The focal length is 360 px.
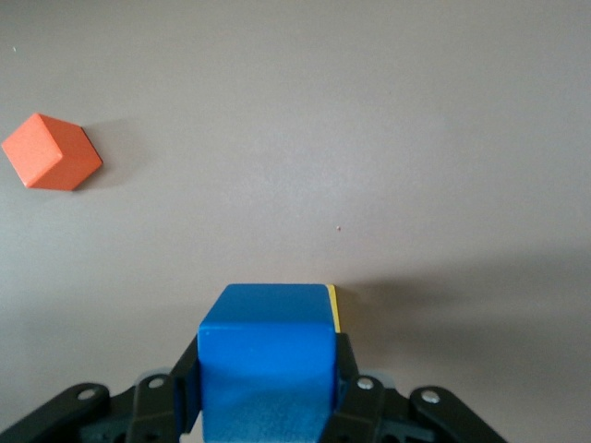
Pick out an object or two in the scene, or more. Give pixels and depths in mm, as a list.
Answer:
- blue block [268,355]: 128 mm

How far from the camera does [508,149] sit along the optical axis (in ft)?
0.910

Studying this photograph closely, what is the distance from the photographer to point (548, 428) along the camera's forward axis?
27.4cm

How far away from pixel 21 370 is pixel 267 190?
0.340 m

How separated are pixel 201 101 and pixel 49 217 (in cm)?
20.8

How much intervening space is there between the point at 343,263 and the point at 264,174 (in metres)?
0.105

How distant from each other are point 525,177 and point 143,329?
14.45 inches

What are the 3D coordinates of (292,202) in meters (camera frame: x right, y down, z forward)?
(-0.005, -0.018, 0.316)

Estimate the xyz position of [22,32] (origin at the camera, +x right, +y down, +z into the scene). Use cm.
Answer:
(-29.2, -20.2, 37.6)

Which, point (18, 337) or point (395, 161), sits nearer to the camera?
point (395, 161)

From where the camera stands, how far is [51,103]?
0.371 meters

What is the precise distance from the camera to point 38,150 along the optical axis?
0.318 m

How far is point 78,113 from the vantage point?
0.364m

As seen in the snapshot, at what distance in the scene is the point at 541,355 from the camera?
27.5 cm

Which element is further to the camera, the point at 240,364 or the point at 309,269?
the point at 309,269

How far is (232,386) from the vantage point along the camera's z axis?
12.9 cm

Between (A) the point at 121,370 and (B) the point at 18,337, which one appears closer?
(A) the point at 121,370

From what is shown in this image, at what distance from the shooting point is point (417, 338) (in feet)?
0.967
